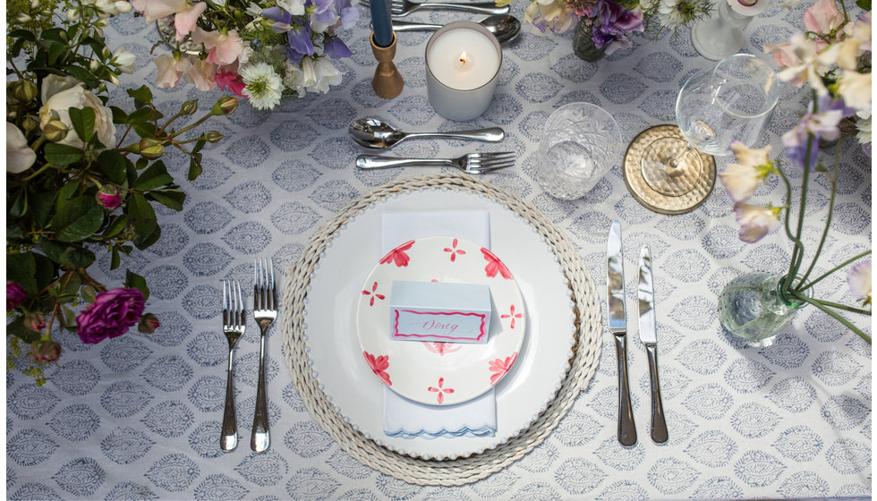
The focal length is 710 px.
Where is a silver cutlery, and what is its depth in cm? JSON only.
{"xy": [618, 330], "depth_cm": 74.9}
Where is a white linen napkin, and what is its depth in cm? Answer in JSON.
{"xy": [412, 411], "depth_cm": 72.8}
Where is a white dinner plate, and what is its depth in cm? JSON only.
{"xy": [351, 362], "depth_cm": 74.4}
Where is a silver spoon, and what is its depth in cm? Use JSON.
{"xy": [394, 136], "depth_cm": 80.5}
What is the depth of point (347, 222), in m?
0.77
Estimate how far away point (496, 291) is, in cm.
73.9
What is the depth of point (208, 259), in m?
0.79
